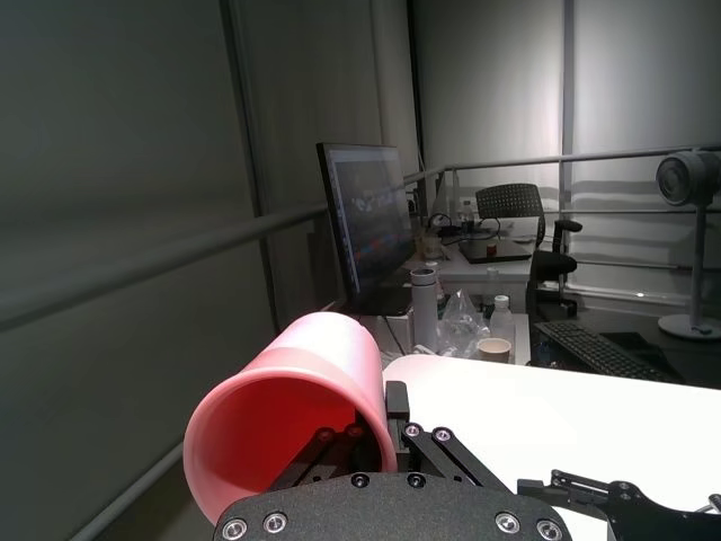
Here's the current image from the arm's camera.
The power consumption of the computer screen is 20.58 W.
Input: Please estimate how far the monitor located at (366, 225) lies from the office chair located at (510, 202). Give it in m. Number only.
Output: 1.87
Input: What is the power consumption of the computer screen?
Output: The power consumption of the computer screen is 20.58 W.
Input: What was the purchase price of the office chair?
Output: The image cannot show that.
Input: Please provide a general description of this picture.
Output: A robotic gripper holds a pink cup beside a white table, with a monitor, bottles, a keyboard, a chair and a fan in the workspace behind it.
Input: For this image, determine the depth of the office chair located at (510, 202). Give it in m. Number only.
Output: 2.72
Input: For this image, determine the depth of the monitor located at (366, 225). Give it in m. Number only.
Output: 1.13
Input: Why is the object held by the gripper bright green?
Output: The object held by the gripper is pink, not green.
